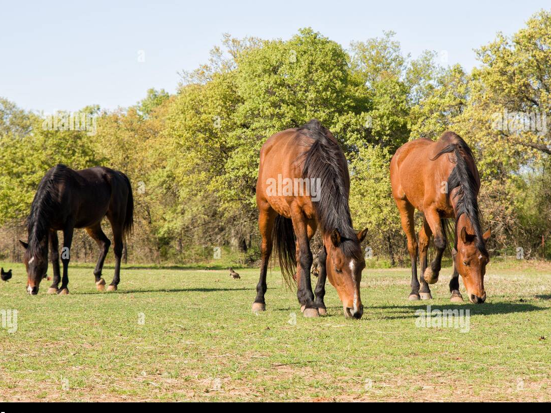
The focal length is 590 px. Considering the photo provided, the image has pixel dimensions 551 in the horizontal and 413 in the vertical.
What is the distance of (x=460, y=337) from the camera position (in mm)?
7476

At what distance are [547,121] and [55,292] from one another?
1318 inches

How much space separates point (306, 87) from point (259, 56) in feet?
14.1

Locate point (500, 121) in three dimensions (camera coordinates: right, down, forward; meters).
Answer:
(14.23, -5.36, 37.16)

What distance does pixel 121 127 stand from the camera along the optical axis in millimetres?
57825

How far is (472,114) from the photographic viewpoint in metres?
37.6

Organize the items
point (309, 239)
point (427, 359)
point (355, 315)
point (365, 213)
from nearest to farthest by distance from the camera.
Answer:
point (427, 359) → point (355, 315) → point (309, 239) → point (365, 213)

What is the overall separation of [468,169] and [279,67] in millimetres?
32777

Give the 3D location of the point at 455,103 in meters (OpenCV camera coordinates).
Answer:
(12.54, -7.15, 40.92)

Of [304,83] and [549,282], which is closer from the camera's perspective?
[549,282]

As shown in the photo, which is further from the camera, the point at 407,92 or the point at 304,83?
the point at 407,92

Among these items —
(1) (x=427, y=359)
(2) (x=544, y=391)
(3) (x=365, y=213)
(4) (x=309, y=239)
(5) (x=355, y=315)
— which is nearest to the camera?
(2) (x=544, y=391)

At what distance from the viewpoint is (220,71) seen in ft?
162

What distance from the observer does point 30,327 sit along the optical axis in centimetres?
893

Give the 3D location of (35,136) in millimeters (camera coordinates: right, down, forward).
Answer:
(-16323, -4751, 40838)

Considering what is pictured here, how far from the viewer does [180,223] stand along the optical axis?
47712 millimetres

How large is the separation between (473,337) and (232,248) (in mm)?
40852

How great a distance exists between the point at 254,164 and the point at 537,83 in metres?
19.3

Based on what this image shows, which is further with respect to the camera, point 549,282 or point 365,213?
point 365,213

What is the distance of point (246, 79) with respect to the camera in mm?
42098

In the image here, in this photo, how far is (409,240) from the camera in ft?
43.4

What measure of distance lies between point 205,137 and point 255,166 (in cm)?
604
